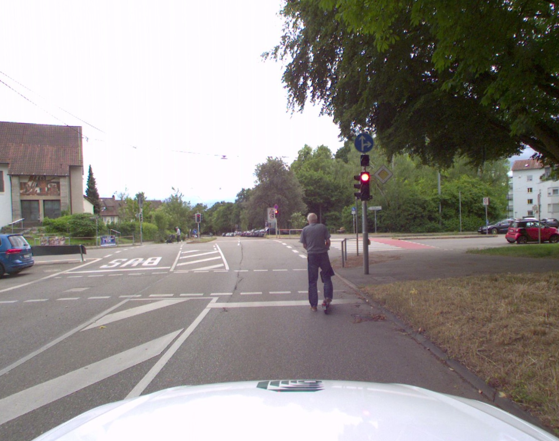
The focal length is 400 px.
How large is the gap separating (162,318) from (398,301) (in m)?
4.05

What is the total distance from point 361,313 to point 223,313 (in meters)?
2.48

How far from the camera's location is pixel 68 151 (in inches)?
1837

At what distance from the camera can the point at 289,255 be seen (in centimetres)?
2005

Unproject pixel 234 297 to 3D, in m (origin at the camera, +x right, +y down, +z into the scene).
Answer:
(-0.99, 1.69, 8.82)

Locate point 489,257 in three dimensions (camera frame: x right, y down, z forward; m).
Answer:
(7.82, 1.35, 14.75)

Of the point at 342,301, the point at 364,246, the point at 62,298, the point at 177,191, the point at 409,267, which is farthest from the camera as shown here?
the point at 177,191

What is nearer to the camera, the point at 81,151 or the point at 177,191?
the point at 81,151

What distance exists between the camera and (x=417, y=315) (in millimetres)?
5898

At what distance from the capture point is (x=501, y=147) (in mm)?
16052

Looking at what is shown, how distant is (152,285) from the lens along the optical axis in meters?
10.9

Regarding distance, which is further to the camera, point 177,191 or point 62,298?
point 177,191

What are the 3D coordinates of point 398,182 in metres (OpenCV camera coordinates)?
(12.62, -3.96, 42.47)

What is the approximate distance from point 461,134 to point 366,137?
578 cm

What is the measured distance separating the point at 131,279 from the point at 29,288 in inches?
109

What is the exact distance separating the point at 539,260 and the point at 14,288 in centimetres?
1604

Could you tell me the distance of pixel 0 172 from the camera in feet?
141

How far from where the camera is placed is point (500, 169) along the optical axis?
46.3 metres

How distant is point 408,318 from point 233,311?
126 inches

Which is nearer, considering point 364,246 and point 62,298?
point 62,298

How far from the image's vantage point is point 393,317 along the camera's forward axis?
261 inches

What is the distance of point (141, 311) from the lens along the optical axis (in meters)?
7.52

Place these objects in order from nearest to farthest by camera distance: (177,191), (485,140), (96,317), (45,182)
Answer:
(96,317)
(485,140)
(45,182)
(177,191)
